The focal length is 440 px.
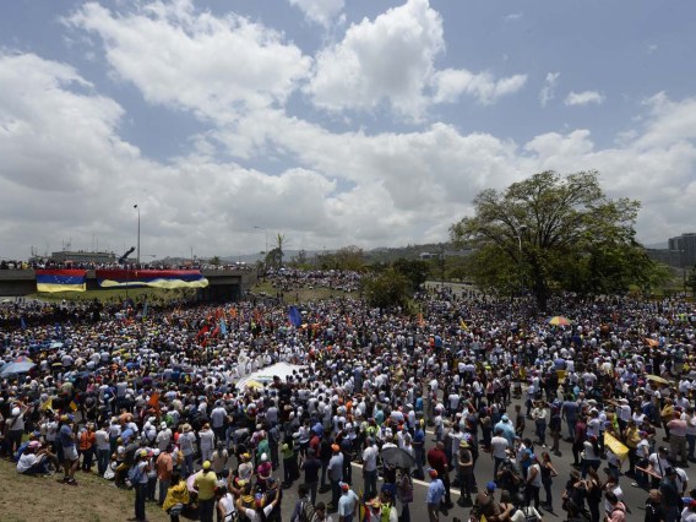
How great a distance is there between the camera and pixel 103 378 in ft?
51.9

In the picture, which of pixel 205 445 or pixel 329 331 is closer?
pixel 205 445

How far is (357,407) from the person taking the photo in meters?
12.7

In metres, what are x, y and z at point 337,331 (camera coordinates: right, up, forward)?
(-0.66, -4.39, 27.40)

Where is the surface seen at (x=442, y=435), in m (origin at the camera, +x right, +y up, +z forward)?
(2.39, -4.42, 11.23)

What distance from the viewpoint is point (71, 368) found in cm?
1810

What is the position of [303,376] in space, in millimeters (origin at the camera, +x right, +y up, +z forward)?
(-1701, -4390, 16659)

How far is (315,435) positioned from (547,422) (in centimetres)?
717

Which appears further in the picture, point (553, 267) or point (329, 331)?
point (553, 267)

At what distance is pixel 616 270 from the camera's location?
3559 centimetres

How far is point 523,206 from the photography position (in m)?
37.0

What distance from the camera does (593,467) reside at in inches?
387

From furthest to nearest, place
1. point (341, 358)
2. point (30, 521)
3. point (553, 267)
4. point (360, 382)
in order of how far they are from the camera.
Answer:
1. point (553, 267)
2. point (341, 358)
3. point (360, 382)
4. point (30, 521)

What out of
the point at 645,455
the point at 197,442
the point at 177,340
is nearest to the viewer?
the point at 645,455

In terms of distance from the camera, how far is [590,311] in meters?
30.7

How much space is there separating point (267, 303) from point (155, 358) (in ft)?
88.3

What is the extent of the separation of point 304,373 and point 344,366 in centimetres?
216

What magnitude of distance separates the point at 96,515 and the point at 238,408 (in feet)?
15.0

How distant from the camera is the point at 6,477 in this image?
30.5 ft

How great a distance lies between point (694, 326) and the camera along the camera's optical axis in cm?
2470

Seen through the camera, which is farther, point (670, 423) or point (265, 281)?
point (265, 281)

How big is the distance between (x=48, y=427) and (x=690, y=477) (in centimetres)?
1546

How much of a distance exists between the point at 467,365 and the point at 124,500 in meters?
11.8
